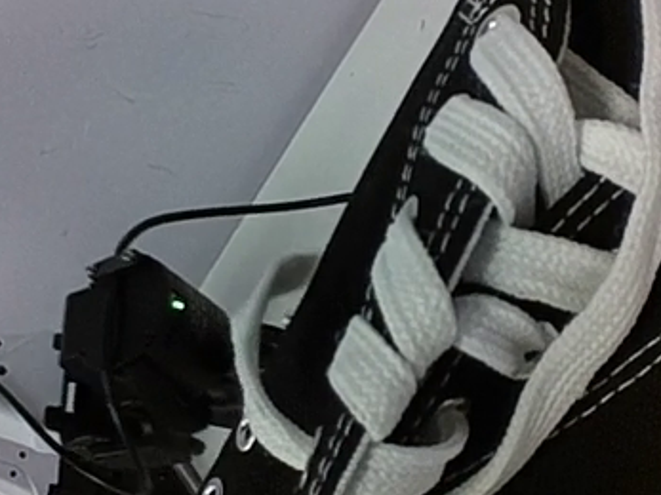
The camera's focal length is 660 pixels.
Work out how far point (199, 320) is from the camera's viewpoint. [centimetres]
~29.4 centimetres

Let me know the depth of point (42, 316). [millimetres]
~671 millimetres

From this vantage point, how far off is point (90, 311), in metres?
~0.276 metres

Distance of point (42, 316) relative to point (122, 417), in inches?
~16.7 inches

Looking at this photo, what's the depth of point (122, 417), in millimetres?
~304 millimetres

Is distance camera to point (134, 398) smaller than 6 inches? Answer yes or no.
no

